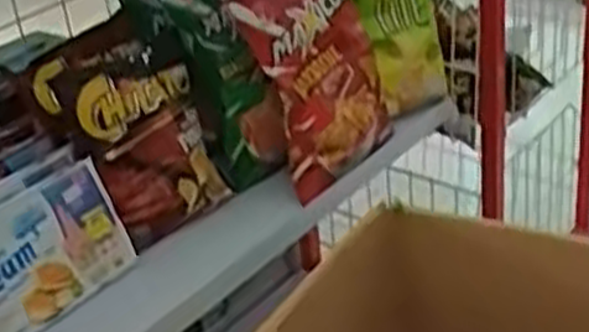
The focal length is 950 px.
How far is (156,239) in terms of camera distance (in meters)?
1.03

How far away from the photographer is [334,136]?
1070mm

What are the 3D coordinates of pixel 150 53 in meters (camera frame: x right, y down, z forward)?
(-0.163, -0.126, 1.069)

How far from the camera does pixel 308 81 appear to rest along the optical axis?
3.505 ft

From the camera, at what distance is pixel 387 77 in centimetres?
115.4

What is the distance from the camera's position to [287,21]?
1047 mm

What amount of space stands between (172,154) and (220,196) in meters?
0.10

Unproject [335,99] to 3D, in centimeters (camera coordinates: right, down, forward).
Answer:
(4.7, -7.5, 107.6)

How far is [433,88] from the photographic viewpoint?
1.22 meters

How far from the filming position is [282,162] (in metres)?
1.12

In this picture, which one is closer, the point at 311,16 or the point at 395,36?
the point at 311,16

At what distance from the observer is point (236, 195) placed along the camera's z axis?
1.12 metres

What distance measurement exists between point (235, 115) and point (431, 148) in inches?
31.15

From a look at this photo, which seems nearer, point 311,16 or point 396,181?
point 311,16

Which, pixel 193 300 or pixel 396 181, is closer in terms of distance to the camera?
pixel 193 300

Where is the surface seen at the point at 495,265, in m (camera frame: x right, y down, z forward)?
(0.152, 0.075, 0.717)

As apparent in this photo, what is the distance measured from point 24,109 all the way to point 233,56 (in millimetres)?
301

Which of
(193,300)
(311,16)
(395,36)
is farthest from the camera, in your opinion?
(395,36)

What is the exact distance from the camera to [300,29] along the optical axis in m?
1.04

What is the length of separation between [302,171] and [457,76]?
13.56 inches

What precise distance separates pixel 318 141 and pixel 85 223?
27.2cm

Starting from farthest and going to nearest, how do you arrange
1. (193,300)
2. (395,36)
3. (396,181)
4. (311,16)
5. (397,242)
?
(396,181), (395,36), (311,16), (193,300), (397,242)

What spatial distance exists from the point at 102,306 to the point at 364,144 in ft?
1.14
